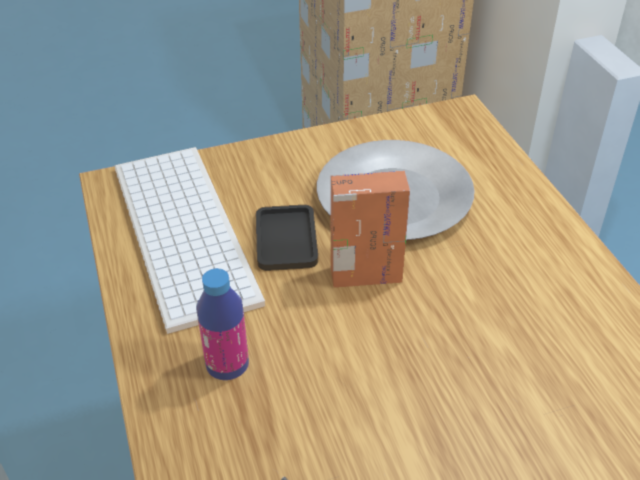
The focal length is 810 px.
distance camera to the bottle at pixel 222,327 = 0.910 meters
farther object (the keyboard at pixel 183,234 | pixel 399,68) = pixel 399,68
pixel 112,265 distance to camera = 1.120 meters
measured depth of the tray at pixel 286,237 = 1.154 meters
camera-to-box at pixel 368,228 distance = 1.017 meters
pixel 166,291 vs pixel 227,51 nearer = pixel 166,291
sensor-to-pixel 80,290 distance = 2.345 meters
